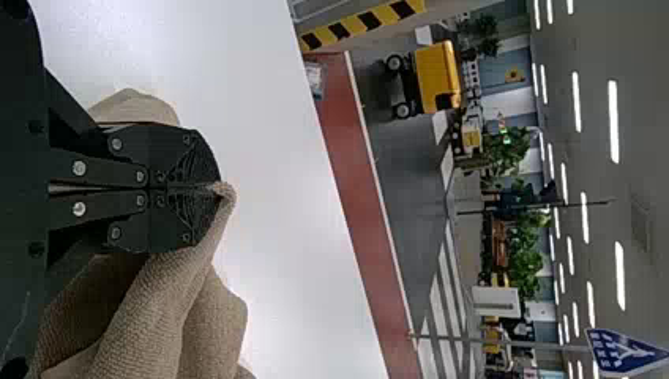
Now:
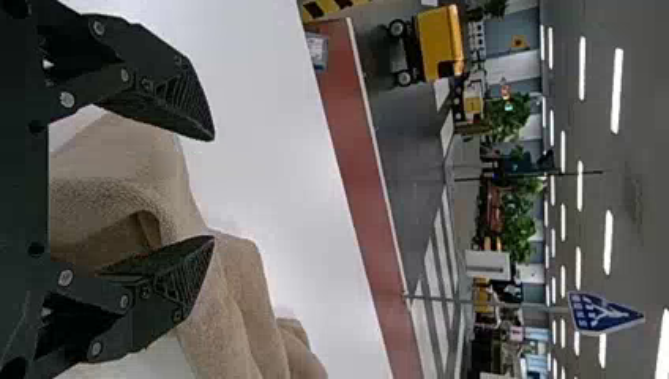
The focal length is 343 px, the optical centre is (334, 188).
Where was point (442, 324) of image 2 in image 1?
[451, 364]
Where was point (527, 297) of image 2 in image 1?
[539, 337]
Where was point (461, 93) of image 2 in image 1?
[459, 128]
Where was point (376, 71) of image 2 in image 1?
[375, 104]
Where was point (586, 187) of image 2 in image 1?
[591, 218]
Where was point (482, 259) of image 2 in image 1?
[489, 296]
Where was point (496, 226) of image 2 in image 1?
[502, 261]
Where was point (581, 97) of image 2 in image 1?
[578, 128]
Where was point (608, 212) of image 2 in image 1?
[617, 244]
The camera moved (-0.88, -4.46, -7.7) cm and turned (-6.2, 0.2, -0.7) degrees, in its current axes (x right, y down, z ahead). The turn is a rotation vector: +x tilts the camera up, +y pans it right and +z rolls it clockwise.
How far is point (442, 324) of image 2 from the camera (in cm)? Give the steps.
In image 1: (451, 364)
Lens distortion: small
Without the rotation = (451, 364) rotated by (6.2, -0.2, 0.7) degrees = (442, 321)
Disparity in y = 321 − 324 = -3 px, too small to triangulate
Depth by eye ≈ 530.6 cm
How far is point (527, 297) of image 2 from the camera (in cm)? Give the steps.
In image 1: (539, 337)
Lens distortion: small
Without the rotation = (539, 337) rotated by (6.2, -0.2, 0.7) degrees = (528, 297)
Disparity in x = 528 − 527 = 1 px, too small to triangulate
Depth by eye ≈ 1070.3 cm
